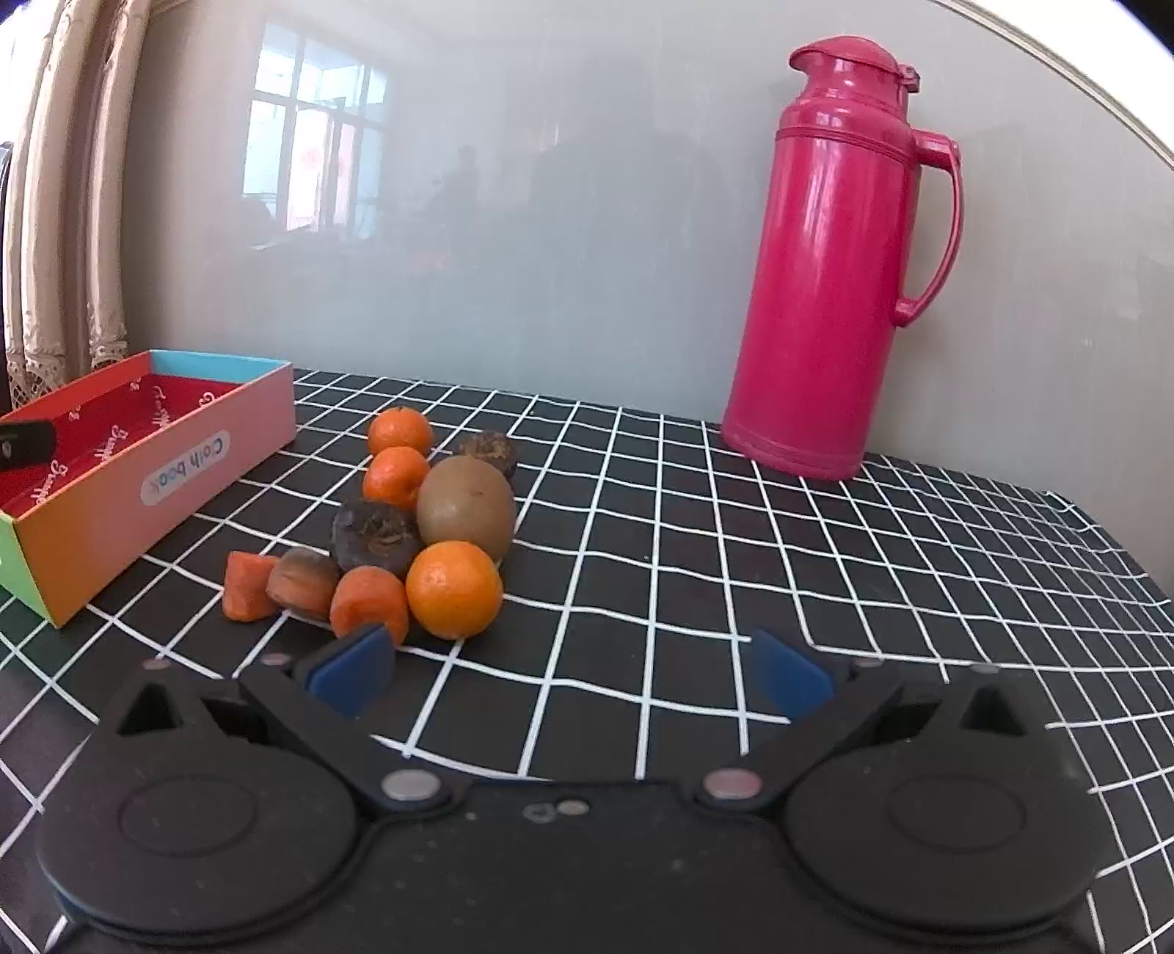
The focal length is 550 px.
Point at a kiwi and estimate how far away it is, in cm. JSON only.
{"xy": [467, 507], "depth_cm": 24.2}
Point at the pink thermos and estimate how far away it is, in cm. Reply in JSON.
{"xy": [837, 257], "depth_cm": 35.6}
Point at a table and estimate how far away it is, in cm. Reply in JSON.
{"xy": [881, 588], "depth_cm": 29.0}
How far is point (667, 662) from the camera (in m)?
0.223
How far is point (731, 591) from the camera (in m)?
0.274
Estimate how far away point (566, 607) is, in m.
0.249
